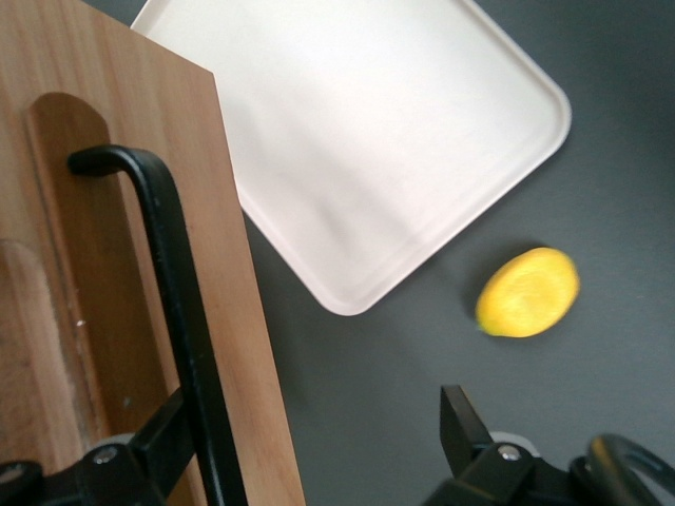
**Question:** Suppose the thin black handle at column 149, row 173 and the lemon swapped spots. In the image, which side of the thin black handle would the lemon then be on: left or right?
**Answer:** left

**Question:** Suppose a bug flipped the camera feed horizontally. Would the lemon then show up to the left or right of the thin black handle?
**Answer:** left

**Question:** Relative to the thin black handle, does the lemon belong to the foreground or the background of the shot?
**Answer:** the background

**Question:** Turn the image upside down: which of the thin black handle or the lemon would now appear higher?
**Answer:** the lemon

